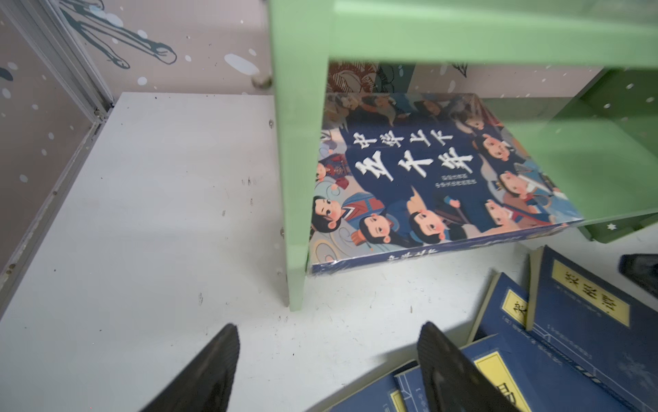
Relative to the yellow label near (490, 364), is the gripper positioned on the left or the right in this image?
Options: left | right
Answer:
left
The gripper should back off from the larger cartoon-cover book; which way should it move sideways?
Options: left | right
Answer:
left
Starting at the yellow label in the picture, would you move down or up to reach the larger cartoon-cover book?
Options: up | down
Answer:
up
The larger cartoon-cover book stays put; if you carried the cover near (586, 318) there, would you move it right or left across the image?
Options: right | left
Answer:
left
